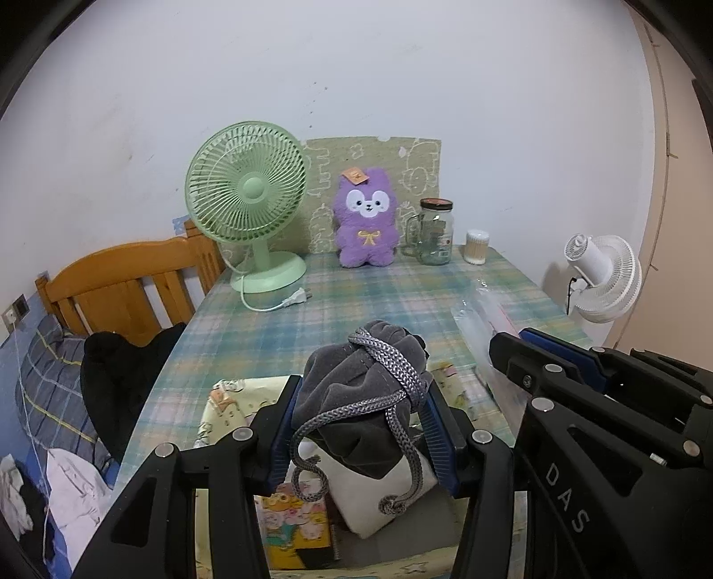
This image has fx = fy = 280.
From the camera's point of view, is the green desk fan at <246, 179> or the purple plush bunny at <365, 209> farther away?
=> The purple plush bunny
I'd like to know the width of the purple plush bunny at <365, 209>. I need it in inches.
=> Approx. 4.8 inches
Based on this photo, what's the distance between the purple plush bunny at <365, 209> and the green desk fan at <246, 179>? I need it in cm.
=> Approx. 25.6 centimeters
